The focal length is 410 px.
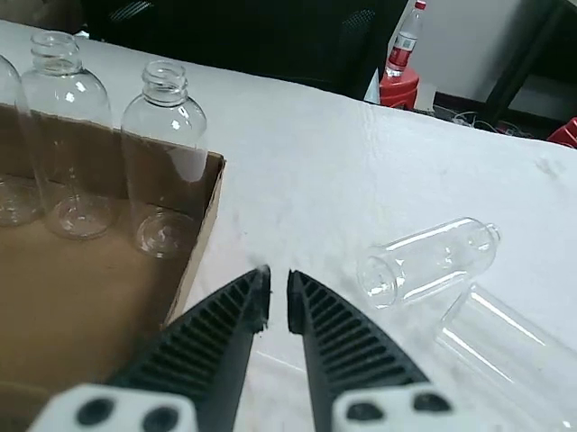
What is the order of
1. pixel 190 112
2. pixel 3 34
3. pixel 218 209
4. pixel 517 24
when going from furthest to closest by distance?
pixel 517 24 → pixel 3 34 → pixel 218 209 → pixel 190 112

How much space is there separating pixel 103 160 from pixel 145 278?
0.072m

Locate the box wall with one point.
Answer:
(195, 242)

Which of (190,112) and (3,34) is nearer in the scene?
(190,112)

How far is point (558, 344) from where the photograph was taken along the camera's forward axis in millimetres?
265

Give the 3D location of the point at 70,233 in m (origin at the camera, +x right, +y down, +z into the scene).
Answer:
(-0.132, 0.010, 0.239)

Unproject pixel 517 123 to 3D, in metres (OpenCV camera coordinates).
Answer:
(1.235, -0.521, 2.293)

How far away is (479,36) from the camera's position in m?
2.022

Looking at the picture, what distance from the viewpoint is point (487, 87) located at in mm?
2232

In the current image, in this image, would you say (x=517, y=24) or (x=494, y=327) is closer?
(x=494, y=327)

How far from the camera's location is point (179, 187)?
235 millimetres

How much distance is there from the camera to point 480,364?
0.797 ft

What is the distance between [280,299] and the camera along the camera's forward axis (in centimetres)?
24.8

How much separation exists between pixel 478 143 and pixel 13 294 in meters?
0.423

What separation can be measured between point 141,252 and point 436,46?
218.0 centimetres

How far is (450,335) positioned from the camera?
0.251 meters

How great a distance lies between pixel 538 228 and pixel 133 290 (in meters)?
0.327

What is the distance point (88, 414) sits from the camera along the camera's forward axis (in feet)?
0.231

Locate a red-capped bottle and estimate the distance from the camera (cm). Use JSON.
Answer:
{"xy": [406, 40], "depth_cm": 137.9}
